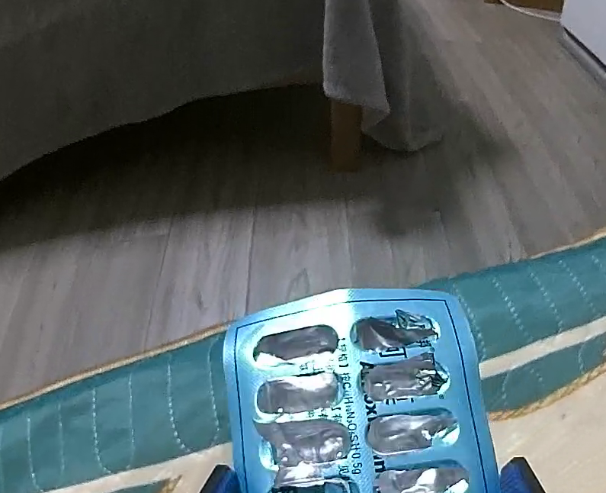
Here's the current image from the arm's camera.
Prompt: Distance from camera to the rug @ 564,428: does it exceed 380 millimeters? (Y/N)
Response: N

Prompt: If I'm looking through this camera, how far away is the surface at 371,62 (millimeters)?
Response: 483 millimeters

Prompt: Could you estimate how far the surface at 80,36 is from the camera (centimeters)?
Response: 49.9 centimeters

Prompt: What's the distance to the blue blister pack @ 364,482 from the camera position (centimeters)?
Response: 9.9 centimeters

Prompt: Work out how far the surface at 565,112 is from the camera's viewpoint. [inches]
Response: 29.9 inches

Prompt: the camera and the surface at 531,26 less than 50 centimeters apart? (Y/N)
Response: N

